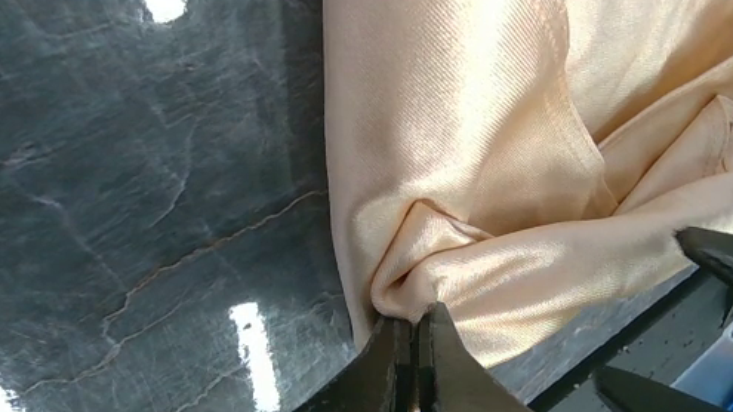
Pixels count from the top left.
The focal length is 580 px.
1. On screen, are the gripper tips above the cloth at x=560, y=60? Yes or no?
no
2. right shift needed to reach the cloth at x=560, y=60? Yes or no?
yes
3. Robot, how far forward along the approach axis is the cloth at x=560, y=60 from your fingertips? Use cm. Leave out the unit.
4.8
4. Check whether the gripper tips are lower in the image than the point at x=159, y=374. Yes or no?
no
